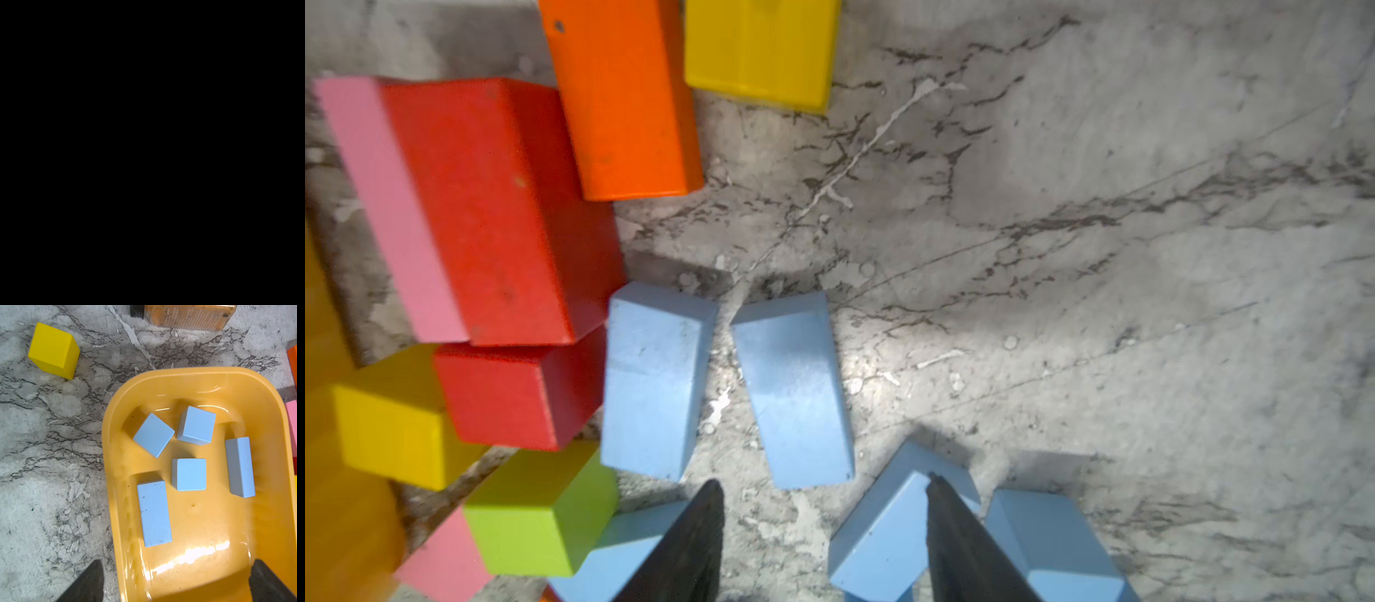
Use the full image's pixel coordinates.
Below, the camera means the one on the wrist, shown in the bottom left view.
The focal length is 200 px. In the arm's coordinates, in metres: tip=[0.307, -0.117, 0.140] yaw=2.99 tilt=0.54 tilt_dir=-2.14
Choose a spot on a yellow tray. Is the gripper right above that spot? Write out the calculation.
Yellow tray: at (109, 457)
Going straight down, the gripper lands at: (147, 510)
Offset right in the image ≈ -0.033 m
Offset up in the image ≈ 0.050 m
Image right, in the arm's axes = (cos(yaw), sin(yaw)) = (cos(2.99), sin(2.99)) = (-0.989, 0.151)
Image up, in the arm's axes = (-sin(yaw), cos(yaw)) = (-0.151, -0.989)
Move = offset right · image right + offset up · image up = -0.033 · (-0.989, 0.151) + 0.050 · (-0.151, -0.989) = (0.025, -0.054) m
Goal = tip + move = (0.307, -0.117) + (0.025, -0.054) = (0.332, -0.171) m
Distance to move = √(0.025² + (-0.054)²) = 0.060 m
Lined up (within 0.02 m)? 0.060 ≥ 0.02, so no
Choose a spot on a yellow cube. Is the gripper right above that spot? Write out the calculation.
Yellow cube: at (54, 351)
Going straight down, the gripper lands at: (147, 510)
Offset right in the image ≈ -0.082 m
Offset up in the image ≈ 0.136 m
Image right, in the arm's axes = (cos(yaw), sin(yaw)) = (cos(2.99), sin(2.99)) = (-0.989, 0.151)
Image up, in the arm's axes = (-sin(yaw), cos(yaw)) = (-0.151, -0.989)
Move = offset right · image right + offset up · image up = -0.082 · (-0.989, 0.151) + 0.136 · (-0.151, -0.989) = (0.061, -0.147) m
Goal = tip + move = (0.307, -0.117) + (0.061, -0.147) = (0.368, -0.264) m
Distance to move = √(0.061² + (-0.147)²) = 0.159 m
Lined up (within 0.02 m)? 0.159 ≥ 0.02, so no
